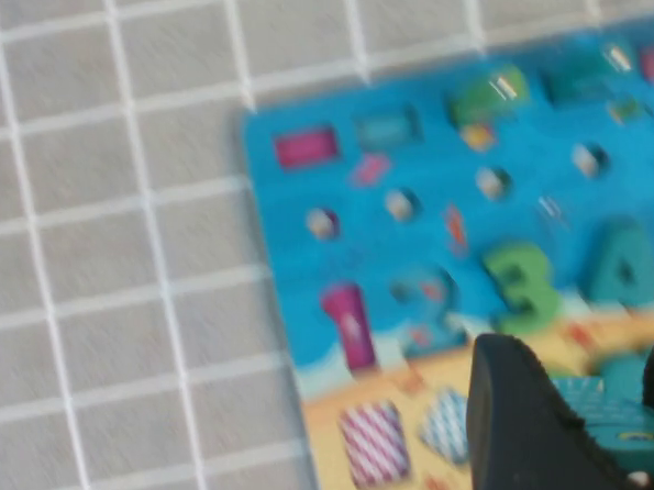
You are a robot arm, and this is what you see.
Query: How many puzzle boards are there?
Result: One
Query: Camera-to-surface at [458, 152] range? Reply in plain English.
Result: The surface at [458, 152] sits about 27.1 centimetres away.
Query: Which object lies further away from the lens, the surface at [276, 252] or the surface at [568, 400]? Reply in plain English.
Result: It would be the surface at [276, 252].
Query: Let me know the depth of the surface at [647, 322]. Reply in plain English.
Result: It's about 26.7 centimetres away.
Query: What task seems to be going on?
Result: Handling number puzzle pieces
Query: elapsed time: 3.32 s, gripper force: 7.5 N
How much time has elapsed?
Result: 3.32 s
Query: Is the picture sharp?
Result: No, the picture is noticeably blurry, especially on the board.
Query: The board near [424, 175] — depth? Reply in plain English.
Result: Close to 27.1 centimetres.
